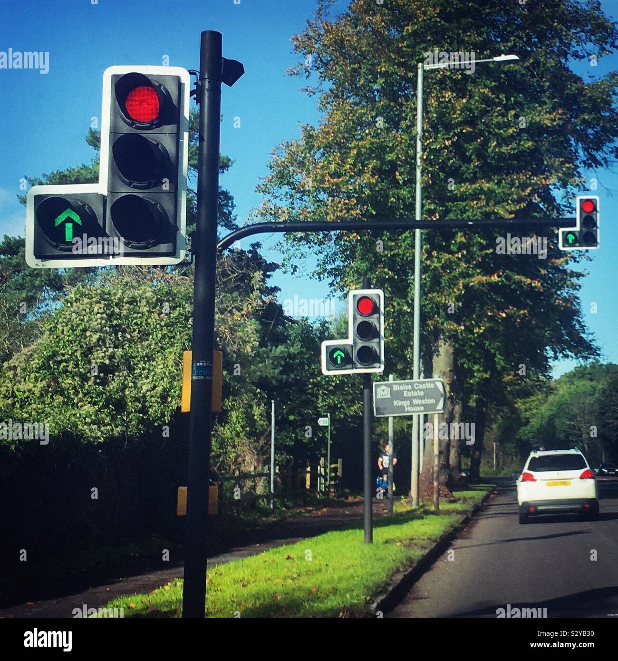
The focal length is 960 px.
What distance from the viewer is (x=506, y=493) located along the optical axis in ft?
148

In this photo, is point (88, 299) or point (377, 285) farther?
point (377, 285)

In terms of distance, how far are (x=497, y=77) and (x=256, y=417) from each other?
1318 centimetres

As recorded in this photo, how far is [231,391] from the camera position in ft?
76.8

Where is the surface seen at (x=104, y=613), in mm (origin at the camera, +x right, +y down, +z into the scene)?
(-2041, 2823, 9570)

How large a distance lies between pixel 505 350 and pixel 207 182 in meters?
26.2

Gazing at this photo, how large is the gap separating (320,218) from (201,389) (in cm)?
2433

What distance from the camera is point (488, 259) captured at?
94.6 ft

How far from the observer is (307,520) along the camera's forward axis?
2481cm

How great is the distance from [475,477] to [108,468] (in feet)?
161

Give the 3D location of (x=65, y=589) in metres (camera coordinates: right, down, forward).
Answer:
(-3.05, 3.24, 12.02)

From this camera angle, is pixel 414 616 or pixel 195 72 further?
pixel 414 616

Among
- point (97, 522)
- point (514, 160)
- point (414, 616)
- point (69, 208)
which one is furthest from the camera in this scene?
point (514, 160)

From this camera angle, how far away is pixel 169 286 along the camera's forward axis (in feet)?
75.0

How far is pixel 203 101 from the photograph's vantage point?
709cm

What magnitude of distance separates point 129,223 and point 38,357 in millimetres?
13591

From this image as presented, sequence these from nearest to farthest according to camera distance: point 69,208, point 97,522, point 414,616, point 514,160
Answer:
point 69,208
point 414,616
point 97,522
point 514,160

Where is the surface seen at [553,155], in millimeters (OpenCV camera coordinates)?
(7741, -5545, 30375)

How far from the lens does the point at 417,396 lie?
58.2ft

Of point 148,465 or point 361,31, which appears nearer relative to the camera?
point 148,465

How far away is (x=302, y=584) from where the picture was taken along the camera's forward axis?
11227 mm
